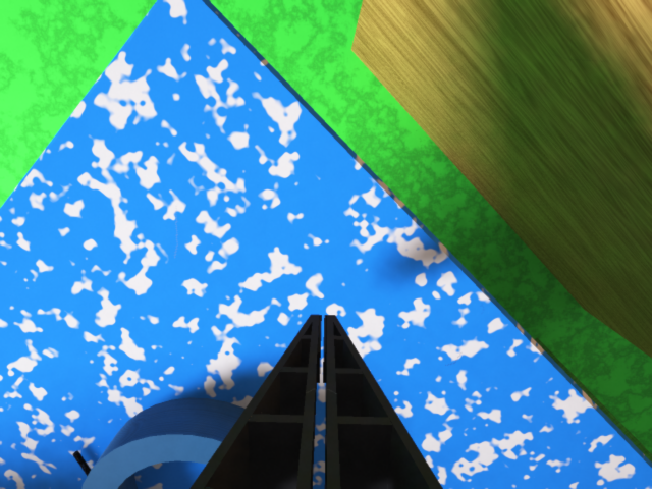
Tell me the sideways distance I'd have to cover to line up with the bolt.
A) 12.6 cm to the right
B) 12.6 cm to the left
B
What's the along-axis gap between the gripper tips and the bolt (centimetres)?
1.9 cm
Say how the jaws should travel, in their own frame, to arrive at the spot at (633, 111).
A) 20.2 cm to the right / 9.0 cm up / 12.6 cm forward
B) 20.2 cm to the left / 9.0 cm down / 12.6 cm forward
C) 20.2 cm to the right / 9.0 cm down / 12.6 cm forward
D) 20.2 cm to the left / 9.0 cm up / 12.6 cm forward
A
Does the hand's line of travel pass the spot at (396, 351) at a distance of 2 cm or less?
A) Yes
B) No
B
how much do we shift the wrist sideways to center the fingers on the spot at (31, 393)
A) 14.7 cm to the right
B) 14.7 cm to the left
B
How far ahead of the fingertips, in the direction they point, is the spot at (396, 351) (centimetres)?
2.1 cm
